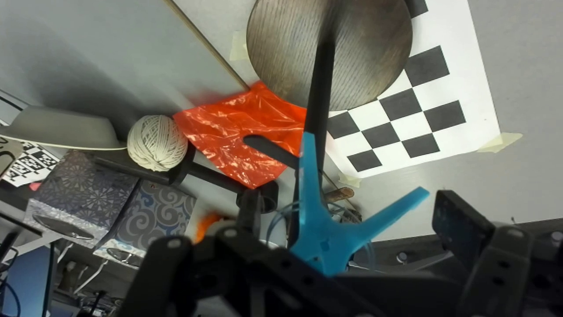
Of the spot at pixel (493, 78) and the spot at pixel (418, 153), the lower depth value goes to the spot at pixel (493, 78).
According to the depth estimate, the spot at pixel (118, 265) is 3747 mm from the camera.
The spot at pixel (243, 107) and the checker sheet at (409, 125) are 210 mm apart.
